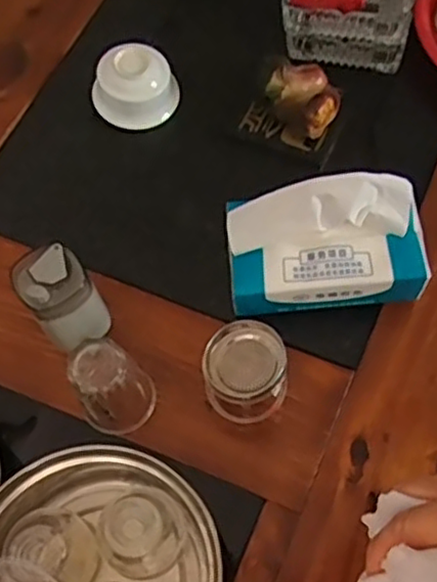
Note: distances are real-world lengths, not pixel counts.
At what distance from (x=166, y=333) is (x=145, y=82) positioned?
255 millimetres

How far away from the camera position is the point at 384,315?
57.2 cm

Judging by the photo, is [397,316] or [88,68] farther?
[88,68]

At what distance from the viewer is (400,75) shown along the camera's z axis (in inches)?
26.78

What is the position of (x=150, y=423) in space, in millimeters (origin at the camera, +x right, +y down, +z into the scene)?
(-54, 106, 540)

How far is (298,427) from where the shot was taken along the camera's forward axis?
0.53 metres

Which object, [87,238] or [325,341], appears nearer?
[325,341]

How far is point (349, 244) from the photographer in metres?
0.53

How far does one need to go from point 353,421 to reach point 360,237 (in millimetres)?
147

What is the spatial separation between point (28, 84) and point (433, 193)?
1.352 feet

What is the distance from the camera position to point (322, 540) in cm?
48.9

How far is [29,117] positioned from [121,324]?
0.25 meters

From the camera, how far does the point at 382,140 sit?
646 mm

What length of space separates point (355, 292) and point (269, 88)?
9.47 inches

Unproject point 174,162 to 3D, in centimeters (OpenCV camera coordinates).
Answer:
(-4.1, -12.3, 66.0)

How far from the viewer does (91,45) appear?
71.7 cm

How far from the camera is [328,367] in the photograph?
554 millimetres

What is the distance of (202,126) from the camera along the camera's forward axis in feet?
2.23

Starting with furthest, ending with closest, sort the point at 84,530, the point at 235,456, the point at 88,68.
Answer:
1. the point at 88,68
2. the point at 235,456
3. the point at 84,530

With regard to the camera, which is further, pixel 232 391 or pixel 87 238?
pixel 87 238

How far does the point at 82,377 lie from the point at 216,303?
15.1cm

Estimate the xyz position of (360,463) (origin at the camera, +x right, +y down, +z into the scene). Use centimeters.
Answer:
(11.1, 13.4, 51.5)

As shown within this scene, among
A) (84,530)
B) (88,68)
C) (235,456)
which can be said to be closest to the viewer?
(84,530)
